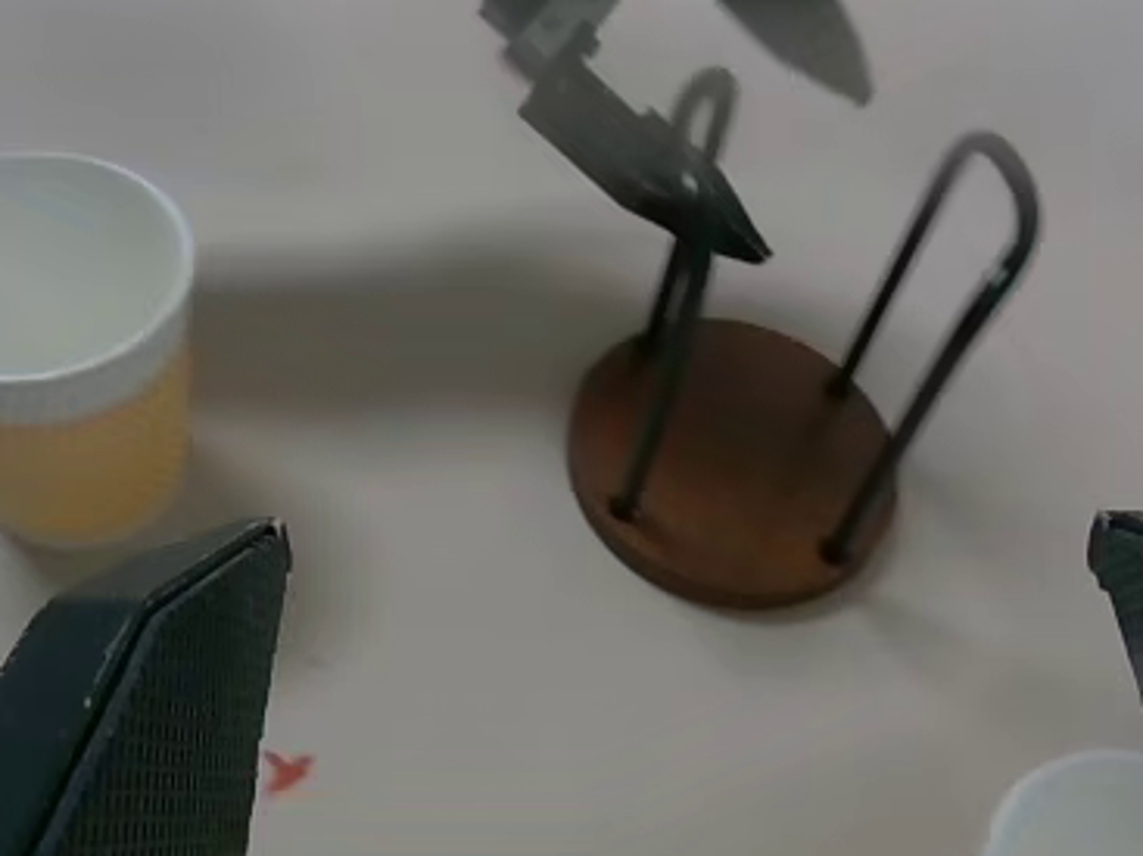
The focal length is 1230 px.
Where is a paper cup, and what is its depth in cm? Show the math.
Location: (20, 284)
Endpoints: (23, 157), (23, 536)
Size in the image = 536 - 157 = 379 px
Physical size ≈ 9.6 cm
Distance = focal length * physical size / size in the image = 1230 * 9.6 / 379 = 31.2 cm
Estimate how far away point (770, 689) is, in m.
0.337
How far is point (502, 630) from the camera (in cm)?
33.4
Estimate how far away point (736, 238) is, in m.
0.332
